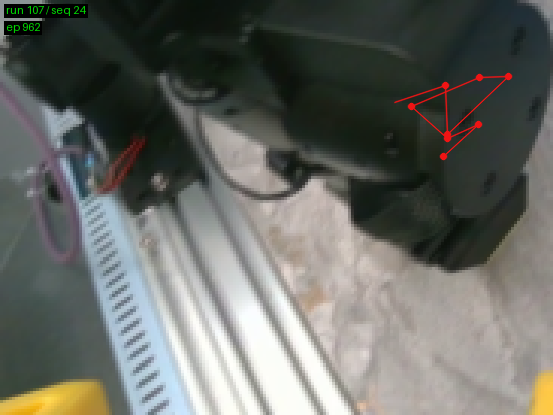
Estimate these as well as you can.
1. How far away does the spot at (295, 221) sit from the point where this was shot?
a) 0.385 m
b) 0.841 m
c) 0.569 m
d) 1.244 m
a)
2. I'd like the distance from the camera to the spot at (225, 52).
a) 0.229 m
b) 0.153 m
b)
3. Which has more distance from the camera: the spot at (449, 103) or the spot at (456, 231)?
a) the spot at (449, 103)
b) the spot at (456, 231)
b)
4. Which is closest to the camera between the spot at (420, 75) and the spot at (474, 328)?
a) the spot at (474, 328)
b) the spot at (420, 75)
b)
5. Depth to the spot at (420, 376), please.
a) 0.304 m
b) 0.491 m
a)
